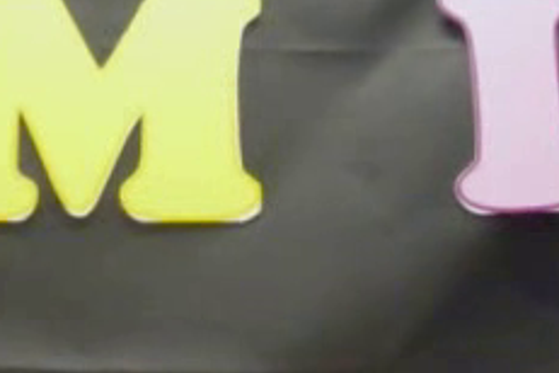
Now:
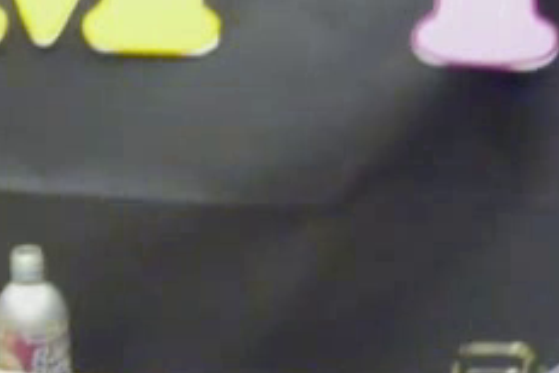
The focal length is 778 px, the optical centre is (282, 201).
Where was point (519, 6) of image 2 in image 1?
[555, 149]
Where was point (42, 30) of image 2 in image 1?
[76, 200]
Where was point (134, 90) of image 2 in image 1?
[175, 259]
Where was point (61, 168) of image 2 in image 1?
[103, 343]
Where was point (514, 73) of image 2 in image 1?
[554, 216]
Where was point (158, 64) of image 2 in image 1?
[199, 231]
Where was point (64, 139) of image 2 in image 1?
[104, 312]
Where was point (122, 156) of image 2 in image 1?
[168, 325]
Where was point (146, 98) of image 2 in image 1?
[188, 266]
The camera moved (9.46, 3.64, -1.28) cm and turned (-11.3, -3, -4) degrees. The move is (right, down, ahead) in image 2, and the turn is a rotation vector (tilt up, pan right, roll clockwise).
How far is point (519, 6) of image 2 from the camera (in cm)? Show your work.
Same point in image 1: (555, 149)
Lens distortion: too large to triangulate
Depth ≈ 80.0 cm
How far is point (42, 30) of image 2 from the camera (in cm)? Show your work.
Same point in image 1: (76, 200)
Lens distortion: too large to triangulate
Depth ≈ 82.2 cm
